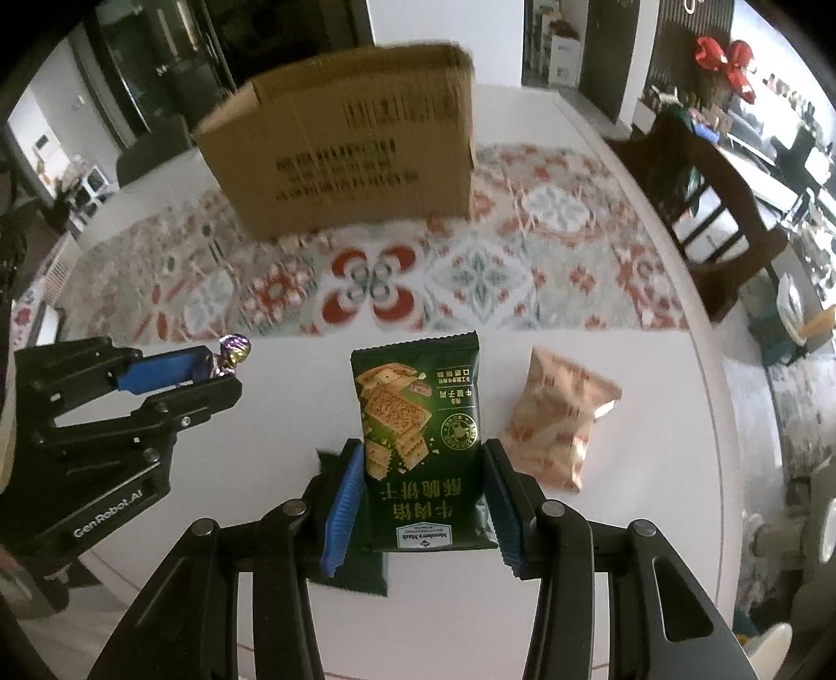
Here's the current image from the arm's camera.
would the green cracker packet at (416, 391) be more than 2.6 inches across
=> No.
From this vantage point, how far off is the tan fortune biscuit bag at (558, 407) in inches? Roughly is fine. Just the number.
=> 7
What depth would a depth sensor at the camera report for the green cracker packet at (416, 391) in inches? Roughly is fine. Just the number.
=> 5
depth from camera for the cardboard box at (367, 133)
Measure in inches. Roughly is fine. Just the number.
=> 8
